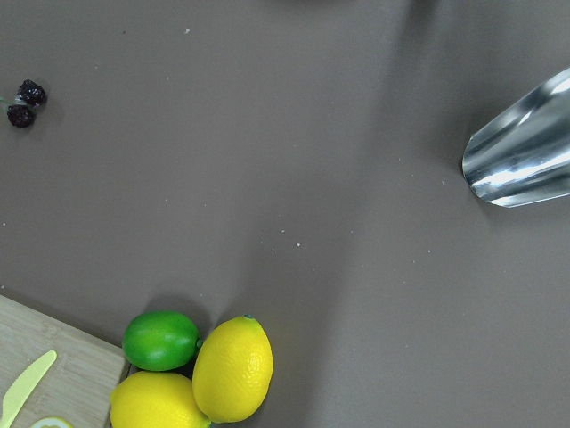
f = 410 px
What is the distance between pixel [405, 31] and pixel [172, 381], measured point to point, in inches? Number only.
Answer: 15.2
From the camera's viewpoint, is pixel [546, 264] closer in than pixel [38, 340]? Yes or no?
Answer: yes
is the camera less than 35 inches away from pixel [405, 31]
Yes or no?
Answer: yes
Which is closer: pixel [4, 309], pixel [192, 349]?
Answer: pixel [192, 349]
